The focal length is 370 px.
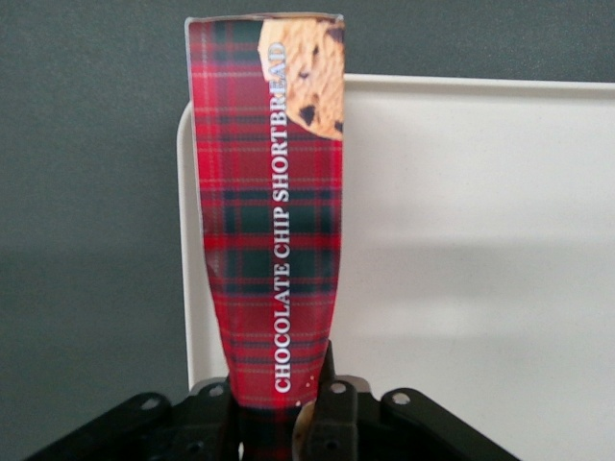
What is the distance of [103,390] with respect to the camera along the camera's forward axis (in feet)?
0.704

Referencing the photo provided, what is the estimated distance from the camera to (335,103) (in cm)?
9.0

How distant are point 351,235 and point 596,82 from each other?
15.3 cm

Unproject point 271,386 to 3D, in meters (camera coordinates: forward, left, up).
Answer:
(0.105, 0.011, -0.043)

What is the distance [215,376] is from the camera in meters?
0.222

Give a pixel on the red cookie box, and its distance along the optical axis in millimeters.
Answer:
(269, 220), 97 millimeters

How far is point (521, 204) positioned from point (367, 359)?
0.124 metres

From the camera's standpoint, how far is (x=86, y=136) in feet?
0.615

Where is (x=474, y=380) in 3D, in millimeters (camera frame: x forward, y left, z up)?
(226, -100, -88)

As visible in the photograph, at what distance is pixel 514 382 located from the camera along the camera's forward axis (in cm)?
22.7

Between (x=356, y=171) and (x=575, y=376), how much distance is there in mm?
187

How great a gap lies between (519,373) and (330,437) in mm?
190

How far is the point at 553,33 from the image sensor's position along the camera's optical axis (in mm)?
191

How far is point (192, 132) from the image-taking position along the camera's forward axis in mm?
191

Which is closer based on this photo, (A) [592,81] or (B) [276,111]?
(B) [276,111]

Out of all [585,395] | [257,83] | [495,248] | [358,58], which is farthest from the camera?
[585,395]

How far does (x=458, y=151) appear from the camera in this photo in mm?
199

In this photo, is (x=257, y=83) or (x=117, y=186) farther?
(x=117, y=186)
